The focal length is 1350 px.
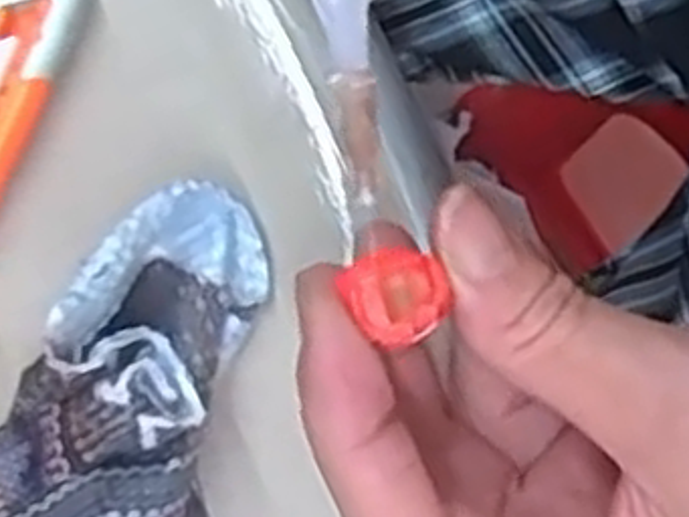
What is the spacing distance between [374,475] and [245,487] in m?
0.069

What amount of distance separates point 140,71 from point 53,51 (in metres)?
0.017

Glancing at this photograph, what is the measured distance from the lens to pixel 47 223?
10.94 inches

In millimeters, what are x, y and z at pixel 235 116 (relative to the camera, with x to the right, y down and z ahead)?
(-21, -29, 275)

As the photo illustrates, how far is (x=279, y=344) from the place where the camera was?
26.9cm

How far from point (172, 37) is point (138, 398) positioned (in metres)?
0.079

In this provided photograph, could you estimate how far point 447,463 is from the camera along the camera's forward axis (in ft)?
0.793

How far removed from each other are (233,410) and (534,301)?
7.8 centimetres

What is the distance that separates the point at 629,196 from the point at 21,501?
1.678ft

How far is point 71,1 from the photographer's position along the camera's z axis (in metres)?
0.270

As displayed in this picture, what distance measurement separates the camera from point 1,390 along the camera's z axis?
0.275m

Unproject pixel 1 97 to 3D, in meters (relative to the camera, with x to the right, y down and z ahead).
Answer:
(-0.066, -0.031, 0.269)

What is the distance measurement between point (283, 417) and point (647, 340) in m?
0.087

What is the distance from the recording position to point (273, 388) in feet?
0.881

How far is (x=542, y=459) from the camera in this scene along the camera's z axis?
0.245 metres

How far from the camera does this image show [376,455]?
0.672ft

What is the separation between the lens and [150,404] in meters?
0.240

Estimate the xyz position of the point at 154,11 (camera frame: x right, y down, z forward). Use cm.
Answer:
(-3.8, -5.0, 27.7)
